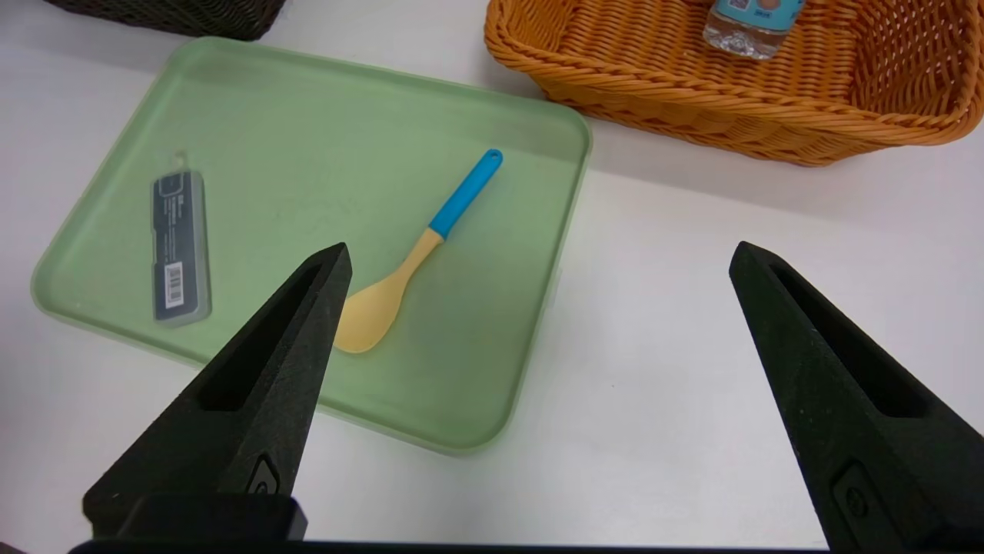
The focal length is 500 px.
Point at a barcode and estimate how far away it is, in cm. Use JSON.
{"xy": [174, 285], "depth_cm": 35.9}
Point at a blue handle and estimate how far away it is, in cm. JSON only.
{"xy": [467, 196], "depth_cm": 36.1}
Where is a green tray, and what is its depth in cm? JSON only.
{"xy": [307, 131], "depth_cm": 41.4}
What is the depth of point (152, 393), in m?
0.35
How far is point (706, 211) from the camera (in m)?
0.36
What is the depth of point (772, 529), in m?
0.29
